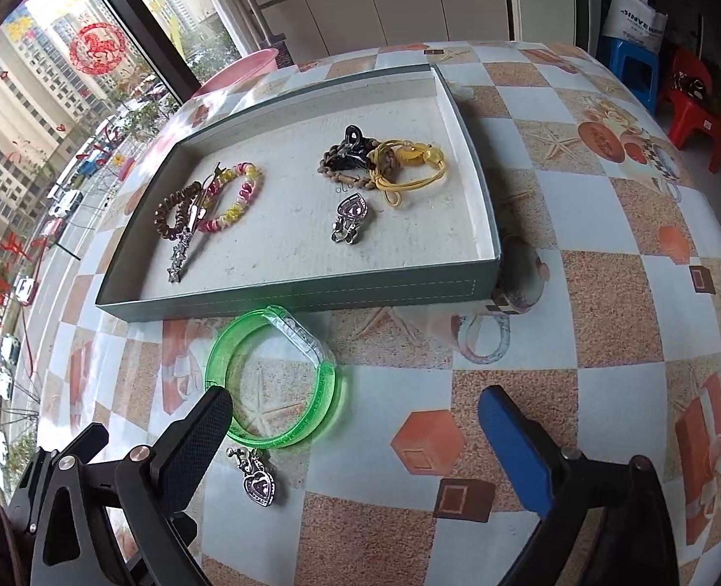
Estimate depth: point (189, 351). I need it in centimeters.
17.5 centimeters from the camera.
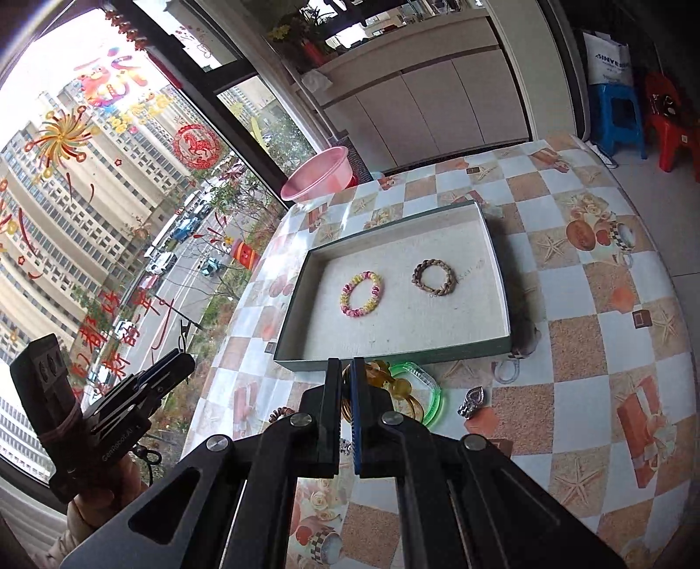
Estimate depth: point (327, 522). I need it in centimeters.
21.4 centimeters from the camera.
